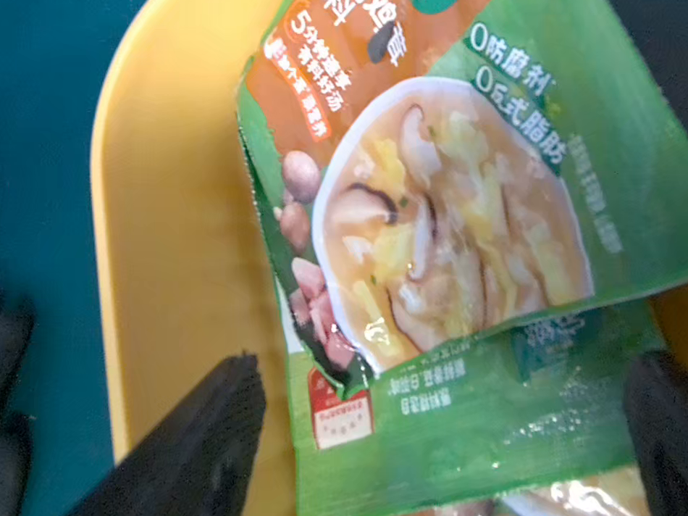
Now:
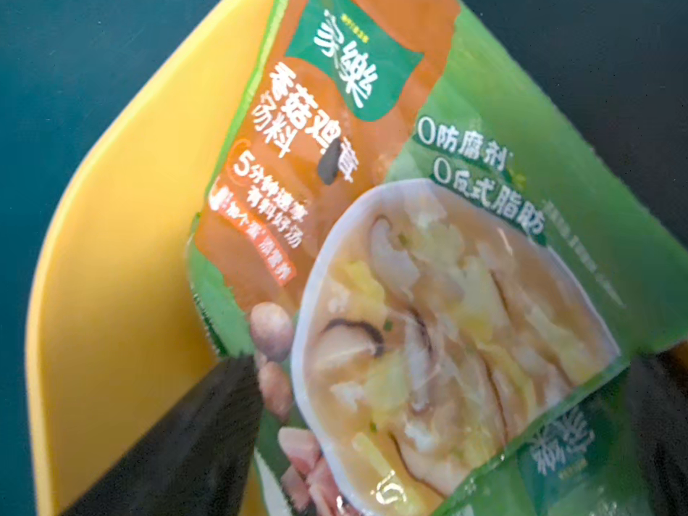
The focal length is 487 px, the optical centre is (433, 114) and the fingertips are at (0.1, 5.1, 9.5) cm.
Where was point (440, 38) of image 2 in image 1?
out of view
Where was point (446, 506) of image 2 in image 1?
[430, 357]
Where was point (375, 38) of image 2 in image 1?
out of view
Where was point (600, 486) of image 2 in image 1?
[577, 366]
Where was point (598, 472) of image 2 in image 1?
[579, 354]
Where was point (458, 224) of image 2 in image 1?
[486, 132]
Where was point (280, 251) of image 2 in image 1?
[320, 111]
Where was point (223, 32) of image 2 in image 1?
out of view
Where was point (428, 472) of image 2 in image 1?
[411, 329]
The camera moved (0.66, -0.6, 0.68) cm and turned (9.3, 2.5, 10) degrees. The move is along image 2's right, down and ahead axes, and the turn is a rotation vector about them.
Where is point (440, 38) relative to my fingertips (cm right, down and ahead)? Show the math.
In image 1: out of view, so can't triangulate
Estimated depth: about 11.5 cm
Right of the camera = (x - centre x) * depth / focal length = (440 - 433) * 11.5 / 487 = 0.2 cm
Down from the camera = (y - centre y) * depth / focal length = (38 - 114) * 11.5 / 487 = -1.8 cm
From the fingertips = (right, down, depth) - fingertips = (0.2, -1.8, 11.5) - (0.1, 5.1, 9.5) = (0.1, -6.9, 2.0) cm
Would closing now pinch that exact spot? no
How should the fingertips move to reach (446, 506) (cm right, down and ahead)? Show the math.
In image 1: (430, 357)
Lens distortion: small, but non-square pixels can throw off triangulation
Estimated depth: about 11.3 cm
Right of the camera: about 0.3 cm
Down from the camera: about 8.5 cm
From the fingertips = (right, down, depth) - fingertips = (0.3, 8.5, 11.3) - (0.1, 5.1, 9.5) = (0.2, 3.4, 1.8) cm
Would closing now pinch that exact spot? no
